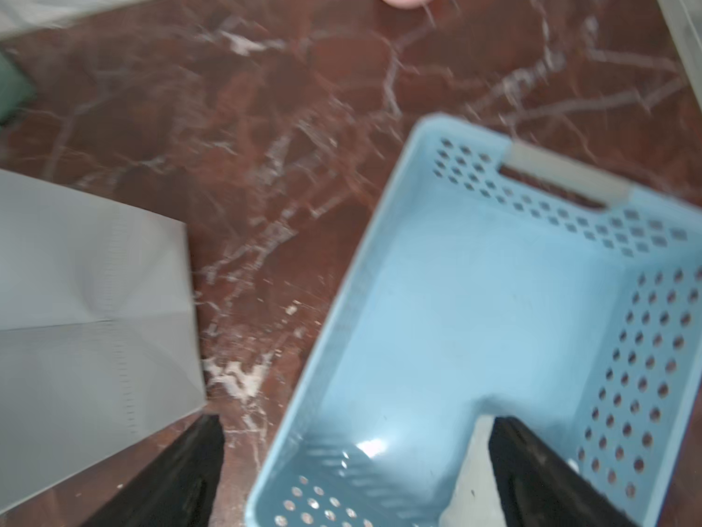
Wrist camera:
**How far do I need to slide sideways to line up with the blue tray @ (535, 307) in millimetres? A rough figure will do.**
right by 158

**Would the blue tray remain out ahead of the end effector after it moves 200 mm forward?**
no

